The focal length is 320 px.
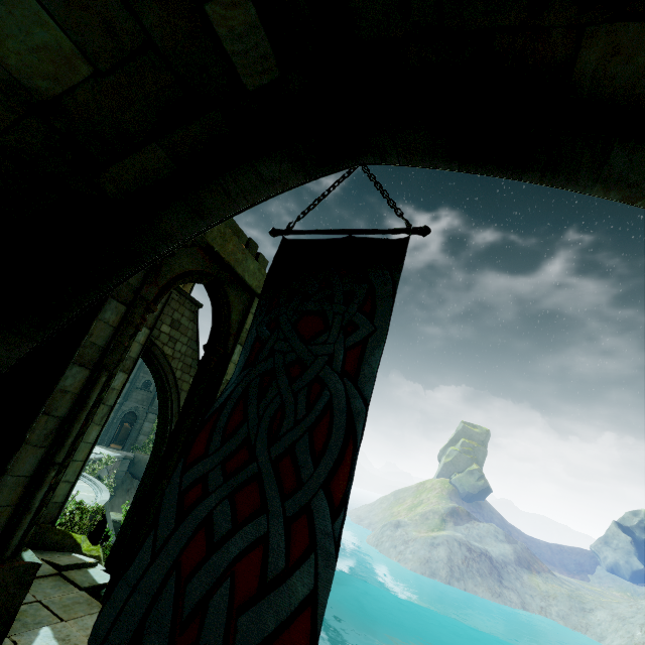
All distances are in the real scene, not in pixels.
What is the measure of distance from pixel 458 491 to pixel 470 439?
13.6 meters

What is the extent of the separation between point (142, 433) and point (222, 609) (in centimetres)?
3408

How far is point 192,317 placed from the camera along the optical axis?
12188mm

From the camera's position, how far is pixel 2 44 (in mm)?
2783

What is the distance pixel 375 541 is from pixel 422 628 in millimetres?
15570

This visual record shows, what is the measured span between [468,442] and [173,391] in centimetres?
7494

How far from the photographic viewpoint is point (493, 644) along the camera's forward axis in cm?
2908

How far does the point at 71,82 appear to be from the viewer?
10.1 ft

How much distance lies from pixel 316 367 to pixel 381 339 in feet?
2.07

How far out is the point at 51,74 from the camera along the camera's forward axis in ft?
9.85

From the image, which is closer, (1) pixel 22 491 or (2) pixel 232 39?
(2) pixel 232 39

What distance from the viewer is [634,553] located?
49688 millimetres

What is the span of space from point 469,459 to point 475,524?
2365 cm

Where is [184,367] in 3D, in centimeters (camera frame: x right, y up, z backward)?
(-511, -167, -1198)

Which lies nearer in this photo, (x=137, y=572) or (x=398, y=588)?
(x=137, y=572)

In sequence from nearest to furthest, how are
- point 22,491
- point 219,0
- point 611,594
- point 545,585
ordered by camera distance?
1. point 219,0
2. point 22,491
3. point 545,585
4. point 611,594

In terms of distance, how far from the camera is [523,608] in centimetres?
3478

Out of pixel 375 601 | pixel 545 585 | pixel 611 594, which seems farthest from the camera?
pixel 611 594

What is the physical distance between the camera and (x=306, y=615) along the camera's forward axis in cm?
183

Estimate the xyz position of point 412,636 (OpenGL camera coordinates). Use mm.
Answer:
(8565, -29812, -30625)

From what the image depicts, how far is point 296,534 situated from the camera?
2154mm

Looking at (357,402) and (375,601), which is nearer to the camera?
(357,402)

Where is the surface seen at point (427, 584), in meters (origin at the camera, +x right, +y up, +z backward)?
(11.90, -29.55, -36.44)
